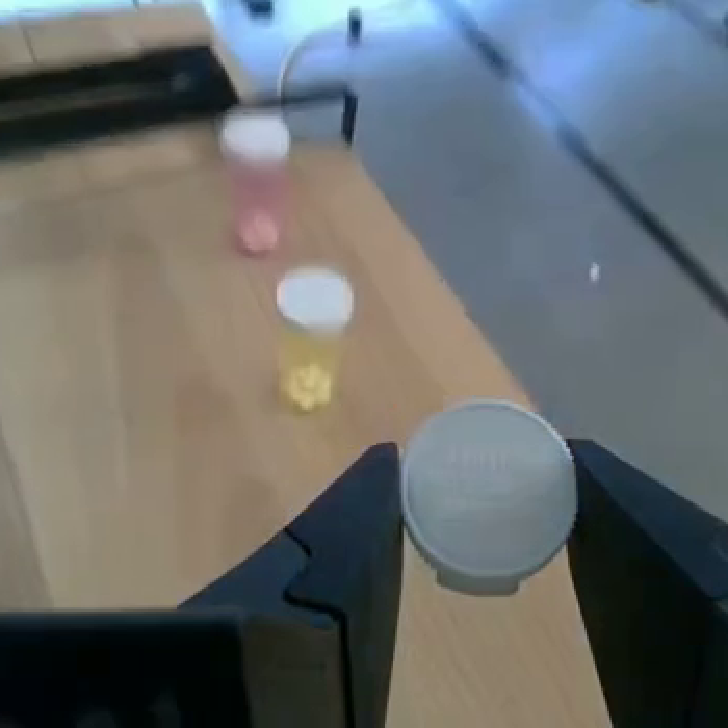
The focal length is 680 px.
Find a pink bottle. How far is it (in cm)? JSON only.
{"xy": [254, 134], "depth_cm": 27.1}
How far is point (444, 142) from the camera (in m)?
1.937
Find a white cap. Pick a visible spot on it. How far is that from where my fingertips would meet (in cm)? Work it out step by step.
Where the fingertips would meet: at (487, 469), depth: about 10.9 cm
White cap: at (485, 464), depth: about 9.6 cm
Forward = object depth - fingertip depth = 9.6 - 10.9 = -1.3 cm
Right of the fingertips: about -0.2 cm
Down from the fingertips: about -0.3 cm
Total distance = sqrt(forward^2 + right^2 + down^2) = sqrt((-1.3)^2 + (-0.2)^2 + (-0.3)^2) = 1.3 cm
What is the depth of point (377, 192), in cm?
35.1
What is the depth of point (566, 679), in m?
0.233
